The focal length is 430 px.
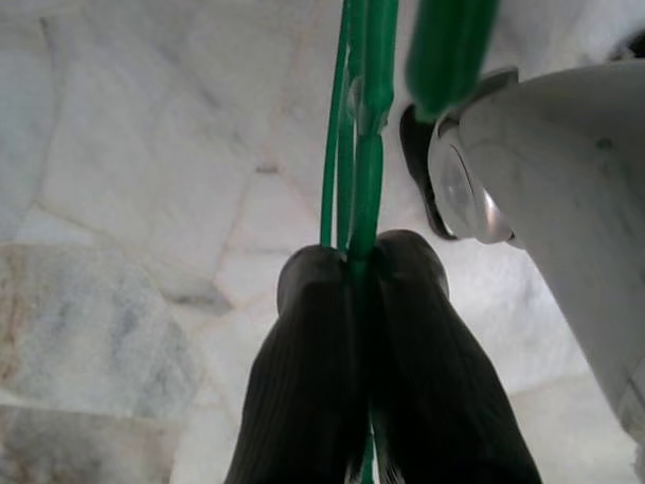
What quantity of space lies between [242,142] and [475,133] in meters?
0.448

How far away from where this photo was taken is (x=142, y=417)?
783mm

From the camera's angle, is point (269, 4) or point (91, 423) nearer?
point (269, 4)

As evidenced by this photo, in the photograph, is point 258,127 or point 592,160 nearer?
point 592,160

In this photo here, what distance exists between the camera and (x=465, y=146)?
0.232 m

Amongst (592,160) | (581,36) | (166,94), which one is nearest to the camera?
(592,160)

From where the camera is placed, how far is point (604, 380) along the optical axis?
0.143 metres

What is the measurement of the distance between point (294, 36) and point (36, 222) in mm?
510

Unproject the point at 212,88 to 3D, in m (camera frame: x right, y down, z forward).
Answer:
(-0.154, -0.216, 0.603)

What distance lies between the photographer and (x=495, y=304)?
2.067ft

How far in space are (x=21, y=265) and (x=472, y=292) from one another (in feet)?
2.413

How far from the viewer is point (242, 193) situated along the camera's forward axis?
0.638m

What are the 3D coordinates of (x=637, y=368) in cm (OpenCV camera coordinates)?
(9.1, 3.7, 12.4)

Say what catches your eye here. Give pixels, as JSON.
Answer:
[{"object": "hanger", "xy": [358, 120]}]

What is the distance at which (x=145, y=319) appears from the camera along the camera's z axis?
723 mm

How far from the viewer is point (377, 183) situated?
0.270 ft

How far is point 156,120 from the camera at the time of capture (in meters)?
0.628

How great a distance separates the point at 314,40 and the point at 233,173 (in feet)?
0.702
